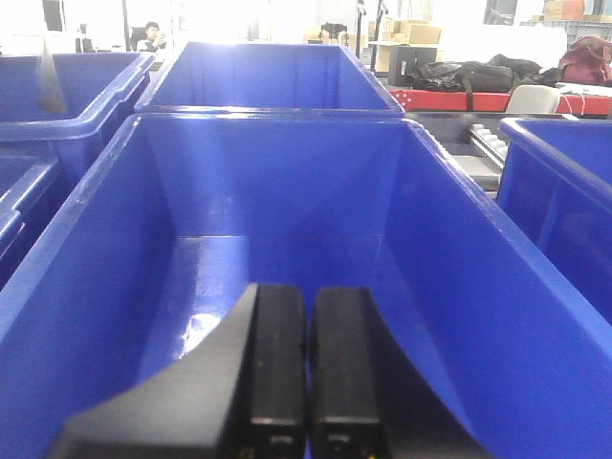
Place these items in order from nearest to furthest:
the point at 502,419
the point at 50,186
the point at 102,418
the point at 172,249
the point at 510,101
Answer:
1. the point at 102,418
2. the point at 502,419
3. the point at 50,186
4. the point at 172,249
5. the point at 510,101

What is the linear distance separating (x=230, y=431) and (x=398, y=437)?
2.3 centimetres

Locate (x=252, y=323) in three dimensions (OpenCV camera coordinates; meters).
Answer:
(-0.009, 0.024, 0.099)

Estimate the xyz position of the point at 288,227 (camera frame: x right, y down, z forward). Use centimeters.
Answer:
(-1.0, 2.5, 63.1)

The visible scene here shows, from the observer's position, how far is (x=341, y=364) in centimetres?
8.4

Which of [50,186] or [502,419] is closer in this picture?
[502,419]

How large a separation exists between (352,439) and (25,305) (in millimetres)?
255

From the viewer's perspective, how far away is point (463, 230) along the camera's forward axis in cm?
42.3

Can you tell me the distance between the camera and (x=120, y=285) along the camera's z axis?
43.9 centimetres

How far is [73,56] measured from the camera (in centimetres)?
73.7

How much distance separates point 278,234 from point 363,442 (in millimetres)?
565

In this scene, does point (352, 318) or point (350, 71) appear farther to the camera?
point (350, 71)

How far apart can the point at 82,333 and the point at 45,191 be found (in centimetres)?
14.1

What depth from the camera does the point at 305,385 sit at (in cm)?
8.6

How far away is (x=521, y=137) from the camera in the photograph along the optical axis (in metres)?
0.555

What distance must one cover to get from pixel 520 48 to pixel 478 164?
213.3 cm

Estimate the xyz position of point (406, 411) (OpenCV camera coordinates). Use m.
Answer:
(0.017, 0.031, 0.072)

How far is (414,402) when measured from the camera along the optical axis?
0.075 m

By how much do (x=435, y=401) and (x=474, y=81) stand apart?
2.641 metres

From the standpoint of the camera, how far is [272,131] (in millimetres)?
571

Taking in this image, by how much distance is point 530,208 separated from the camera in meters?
0.557

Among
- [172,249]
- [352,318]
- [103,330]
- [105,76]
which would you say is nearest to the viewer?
[352,318]

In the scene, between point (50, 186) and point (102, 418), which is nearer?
point (102, 418)
